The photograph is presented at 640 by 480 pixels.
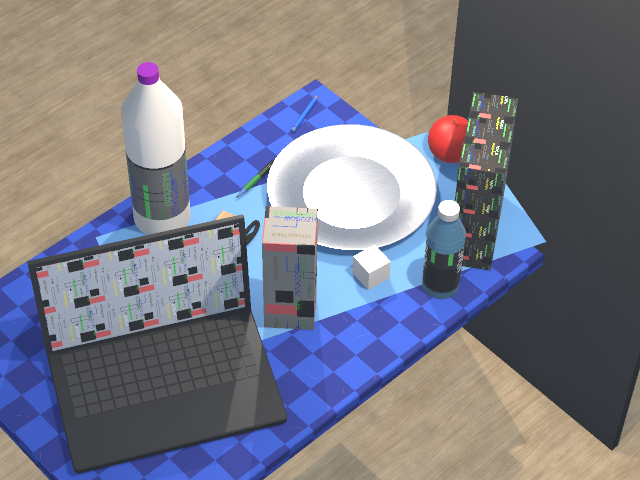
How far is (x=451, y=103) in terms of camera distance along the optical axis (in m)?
3.027

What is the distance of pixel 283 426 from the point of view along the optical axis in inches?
86.19

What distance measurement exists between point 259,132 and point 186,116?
133.2 cm

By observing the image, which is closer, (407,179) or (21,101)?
(407,179)

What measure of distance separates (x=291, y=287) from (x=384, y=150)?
1.275 feet

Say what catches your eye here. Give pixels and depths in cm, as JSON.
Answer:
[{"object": "laptop", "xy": [154, 343], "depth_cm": 226.4}, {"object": "pen", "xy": [256, 178], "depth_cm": 247.7}]

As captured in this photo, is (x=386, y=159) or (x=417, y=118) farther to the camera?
(x=417, y=118)

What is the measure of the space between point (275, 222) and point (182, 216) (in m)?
0.266

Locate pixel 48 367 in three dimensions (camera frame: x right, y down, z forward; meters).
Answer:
(-0.388, 0.182, 2.250)

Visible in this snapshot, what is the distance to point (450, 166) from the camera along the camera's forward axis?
2.511m

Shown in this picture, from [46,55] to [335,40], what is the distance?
73.7 centimetres

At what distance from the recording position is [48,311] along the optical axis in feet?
7.180

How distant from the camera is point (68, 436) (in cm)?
216.0

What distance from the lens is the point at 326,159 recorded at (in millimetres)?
2511

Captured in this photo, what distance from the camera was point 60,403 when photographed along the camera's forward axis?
7.201 ft

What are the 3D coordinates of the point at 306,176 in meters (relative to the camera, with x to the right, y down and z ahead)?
(-0.021, -0.100, 2.487)

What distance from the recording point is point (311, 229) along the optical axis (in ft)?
7.116

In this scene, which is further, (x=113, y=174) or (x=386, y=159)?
(x=113, y=174)
